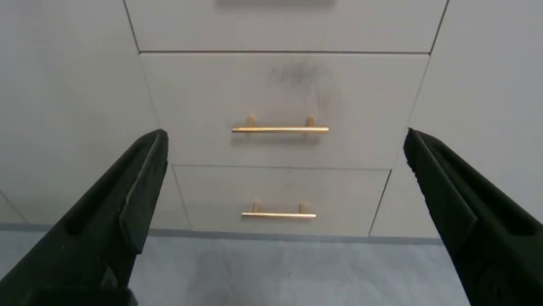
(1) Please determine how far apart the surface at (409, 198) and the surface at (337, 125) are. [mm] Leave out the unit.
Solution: 283
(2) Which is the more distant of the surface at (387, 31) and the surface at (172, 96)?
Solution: surface at (172, 96)
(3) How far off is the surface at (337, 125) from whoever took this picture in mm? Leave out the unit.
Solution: 546
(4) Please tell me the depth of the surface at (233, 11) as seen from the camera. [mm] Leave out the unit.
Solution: 415
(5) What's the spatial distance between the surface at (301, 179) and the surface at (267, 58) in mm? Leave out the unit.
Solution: 278
